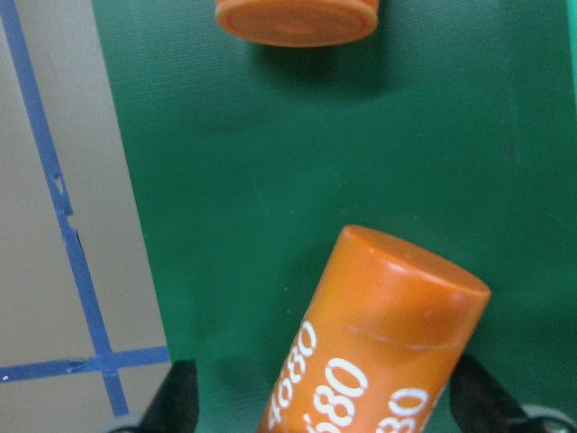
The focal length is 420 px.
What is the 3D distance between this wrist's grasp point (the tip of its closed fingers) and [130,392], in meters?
0.142

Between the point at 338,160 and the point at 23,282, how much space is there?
20.6 centimetres

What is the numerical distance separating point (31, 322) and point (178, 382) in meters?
0.167

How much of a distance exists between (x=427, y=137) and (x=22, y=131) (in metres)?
0.213

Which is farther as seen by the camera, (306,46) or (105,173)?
(105,173)

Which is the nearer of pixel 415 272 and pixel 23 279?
pixel 415 272

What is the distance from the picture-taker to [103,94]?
0.220m

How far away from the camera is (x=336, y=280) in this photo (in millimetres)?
124

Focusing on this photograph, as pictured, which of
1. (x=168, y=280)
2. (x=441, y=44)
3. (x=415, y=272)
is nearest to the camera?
(x=415, y=272)

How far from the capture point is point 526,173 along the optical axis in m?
0.135

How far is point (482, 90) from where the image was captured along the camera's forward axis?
13.3cm

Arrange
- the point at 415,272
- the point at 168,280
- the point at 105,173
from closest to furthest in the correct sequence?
the point at 415,272, the point at 168,280, the point at 105,173

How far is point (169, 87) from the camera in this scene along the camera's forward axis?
0.473ft

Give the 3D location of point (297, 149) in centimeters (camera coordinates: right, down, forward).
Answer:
(0.2, -2.3, 14.3)

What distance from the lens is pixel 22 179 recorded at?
232mm

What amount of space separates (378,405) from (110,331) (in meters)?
0.177

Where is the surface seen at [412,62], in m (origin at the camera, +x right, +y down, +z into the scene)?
(0.039, -0.049, 0.134)

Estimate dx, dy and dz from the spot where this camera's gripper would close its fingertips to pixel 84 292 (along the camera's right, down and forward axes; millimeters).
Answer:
(-129, -14, 78)

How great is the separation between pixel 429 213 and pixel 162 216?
0.093 metres

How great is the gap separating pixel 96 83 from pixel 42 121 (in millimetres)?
37

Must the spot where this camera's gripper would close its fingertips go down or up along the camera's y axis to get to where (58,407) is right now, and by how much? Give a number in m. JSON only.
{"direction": "down", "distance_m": 0.058}

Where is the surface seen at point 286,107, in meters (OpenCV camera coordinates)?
(-0.001, -0.037, 0.141)

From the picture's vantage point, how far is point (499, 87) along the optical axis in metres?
0.132

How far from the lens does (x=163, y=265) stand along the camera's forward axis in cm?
15.3

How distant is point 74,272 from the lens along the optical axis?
23.7cm

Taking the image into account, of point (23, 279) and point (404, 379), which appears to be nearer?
point (404, 379)

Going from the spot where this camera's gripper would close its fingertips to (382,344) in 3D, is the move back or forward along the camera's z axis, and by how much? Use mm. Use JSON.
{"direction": "back", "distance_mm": 45}
